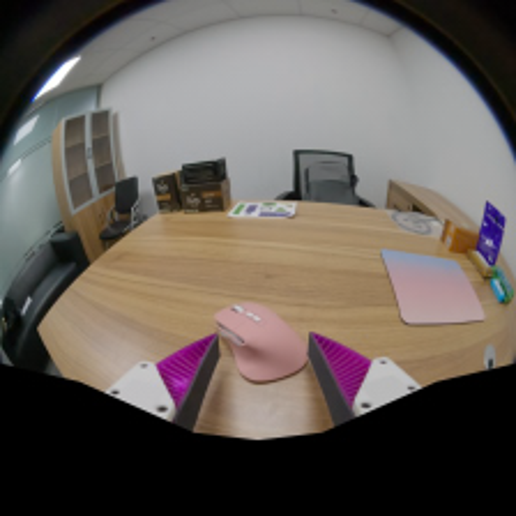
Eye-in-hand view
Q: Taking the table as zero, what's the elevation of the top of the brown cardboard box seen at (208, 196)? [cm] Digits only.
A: 8.8
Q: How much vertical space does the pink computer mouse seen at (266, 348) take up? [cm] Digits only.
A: 4.1
